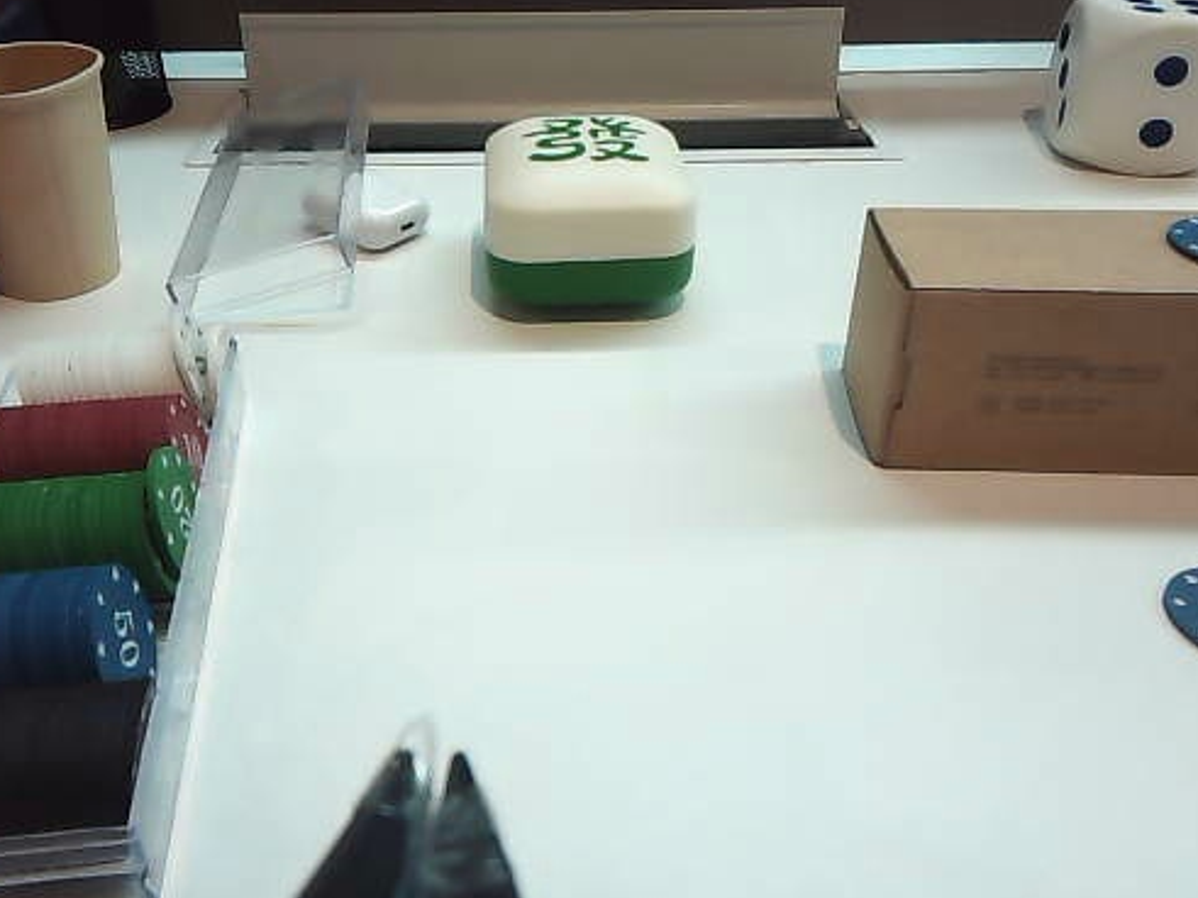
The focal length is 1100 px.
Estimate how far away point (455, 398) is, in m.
0.41
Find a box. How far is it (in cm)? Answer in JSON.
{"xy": [1018, 337], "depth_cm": 34.4}
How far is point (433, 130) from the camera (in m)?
0.67
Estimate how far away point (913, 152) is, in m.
0.62
